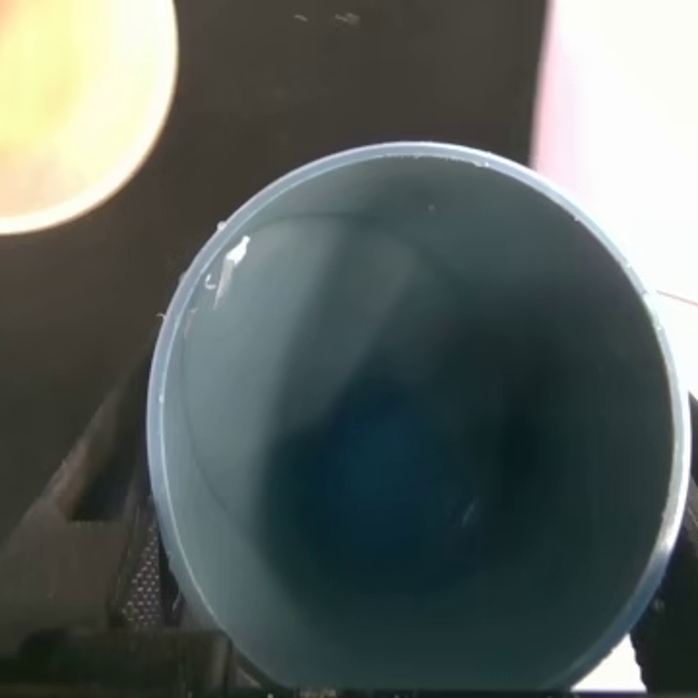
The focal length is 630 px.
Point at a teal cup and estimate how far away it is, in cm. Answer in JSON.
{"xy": [417, 396], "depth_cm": 12.9}
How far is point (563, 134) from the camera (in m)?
0.467
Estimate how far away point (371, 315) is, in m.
0.118
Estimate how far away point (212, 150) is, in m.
0.282
